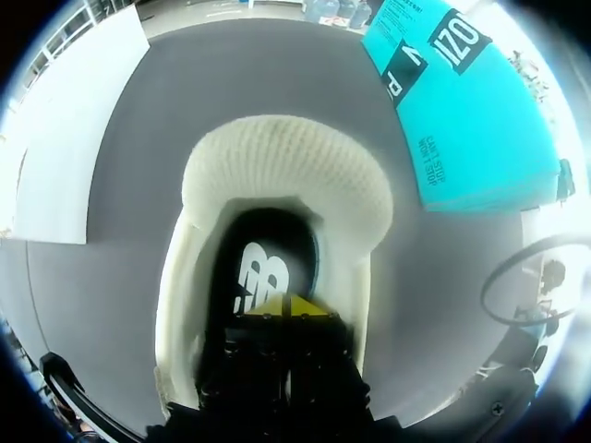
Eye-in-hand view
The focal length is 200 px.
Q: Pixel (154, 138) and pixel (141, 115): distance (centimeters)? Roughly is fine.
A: approx. 4 cm
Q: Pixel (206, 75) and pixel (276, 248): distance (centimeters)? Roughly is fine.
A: approx. 19 cm
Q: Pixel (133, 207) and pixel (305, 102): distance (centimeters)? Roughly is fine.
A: approx. 18 cm
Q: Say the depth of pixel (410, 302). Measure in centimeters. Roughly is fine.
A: approx. 16 cm
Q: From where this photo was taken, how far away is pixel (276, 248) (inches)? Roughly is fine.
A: approx. 5 in
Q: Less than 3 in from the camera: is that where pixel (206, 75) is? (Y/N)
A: N
